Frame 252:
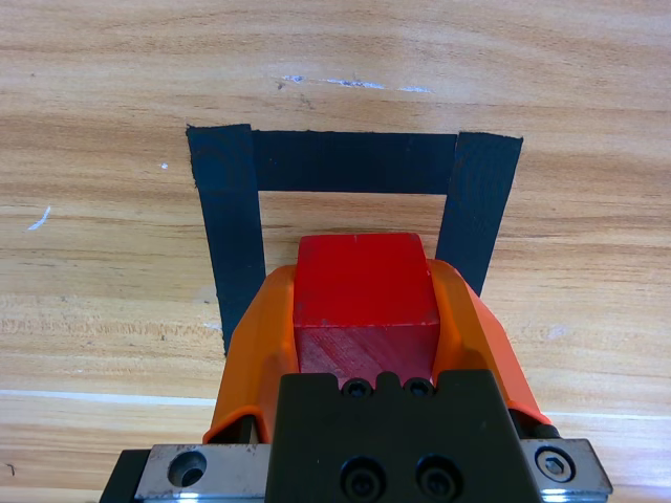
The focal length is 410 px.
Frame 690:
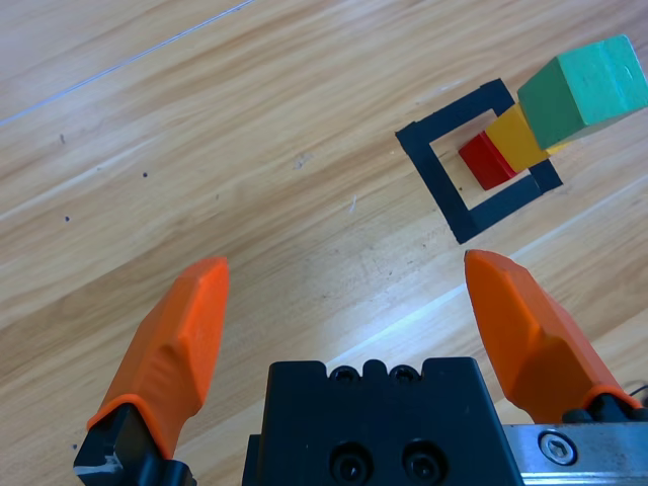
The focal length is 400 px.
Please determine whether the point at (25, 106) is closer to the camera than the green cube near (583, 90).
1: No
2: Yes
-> 1: No
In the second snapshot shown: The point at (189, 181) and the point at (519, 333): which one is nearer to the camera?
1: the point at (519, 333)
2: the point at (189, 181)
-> 1: the point at (519, 333)
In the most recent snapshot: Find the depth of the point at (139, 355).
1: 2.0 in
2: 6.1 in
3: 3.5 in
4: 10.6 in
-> 3: 3.5 in
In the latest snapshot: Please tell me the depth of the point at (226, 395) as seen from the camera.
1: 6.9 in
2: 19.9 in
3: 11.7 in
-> 3: 11.7 in
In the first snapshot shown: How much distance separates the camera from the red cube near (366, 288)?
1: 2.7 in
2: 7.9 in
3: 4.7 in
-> 3: 4.7 in
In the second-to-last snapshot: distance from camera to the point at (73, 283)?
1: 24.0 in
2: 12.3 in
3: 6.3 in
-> 3: 6.3 in
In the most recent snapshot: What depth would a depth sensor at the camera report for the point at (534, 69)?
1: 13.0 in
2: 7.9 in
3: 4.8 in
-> 1: 13.0 in
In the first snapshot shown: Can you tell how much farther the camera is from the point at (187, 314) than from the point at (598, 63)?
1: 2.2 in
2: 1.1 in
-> 1: 2.2 in
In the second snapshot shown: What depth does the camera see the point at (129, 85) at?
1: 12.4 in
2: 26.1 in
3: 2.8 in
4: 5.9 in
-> 1: 12.4 in
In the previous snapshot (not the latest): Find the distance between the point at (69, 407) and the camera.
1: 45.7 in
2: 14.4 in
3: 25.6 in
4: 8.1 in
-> 4: 8.1 in
